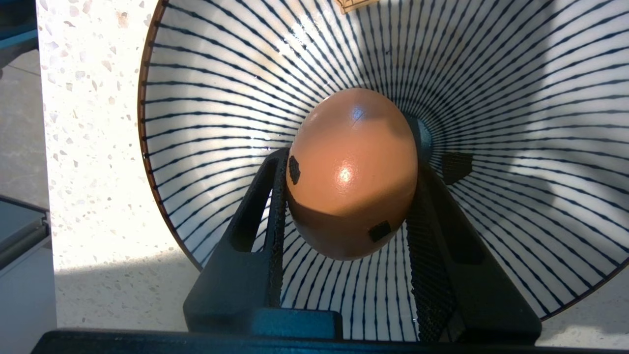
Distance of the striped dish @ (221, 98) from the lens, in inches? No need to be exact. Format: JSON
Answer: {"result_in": 5}
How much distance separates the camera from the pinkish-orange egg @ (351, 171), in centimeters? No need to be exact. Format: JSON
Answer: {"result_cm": 8}
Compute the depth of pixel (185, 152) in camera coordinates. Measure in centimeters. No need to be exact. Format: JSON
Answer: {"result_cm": 12}
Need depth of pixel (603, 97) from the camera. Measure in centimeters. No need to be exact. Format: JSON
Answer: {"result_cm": 11}
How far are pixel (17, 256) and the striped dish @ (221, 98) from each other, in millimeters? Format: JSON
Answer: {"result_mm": 1298}
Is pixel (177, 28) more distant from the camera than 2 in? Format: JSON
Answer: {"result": true}
